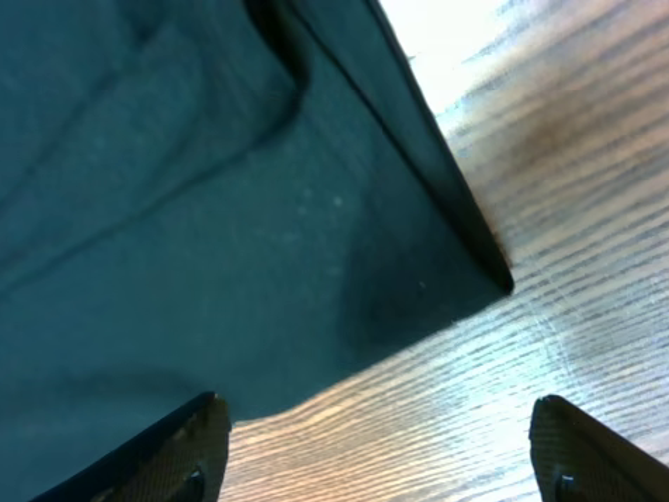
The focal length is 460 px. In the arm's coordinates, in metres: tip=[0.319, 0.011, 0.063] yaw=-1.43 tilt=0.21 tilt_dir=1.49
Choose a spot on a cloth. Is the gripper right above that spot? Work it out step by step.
Cloth: at (211, 232)
Spot straight below the gripper: (422, 275)
Error right in the image ~ -0.083 m
Error up in the image ~ 0.008 m
Image right, in the arm's axes = (cos(yaw), sin(yaw)) = (cos(-1.43), sin(-1.43)) = (0.140, -0.990)
Image up, in the arm's axes = (-sin(yaw), cos(yaw)) = (0.990, 0.140)
Move = error right * image right + error up * image up = -0.083 * (0.140, -0.990) + 0.008 * (0.990, 0.140) = (-0.004, 0.083) m
New position = tip + move = (0.319, 0.011) + (-0.004, 0.083) = (0.315, 0.094) m
Length of the move = sqrt((-0.004)**2 + 0.083**2) = 0.083 m
Lined up (within 0.02 m)? 0.083 >= 0.02, so no
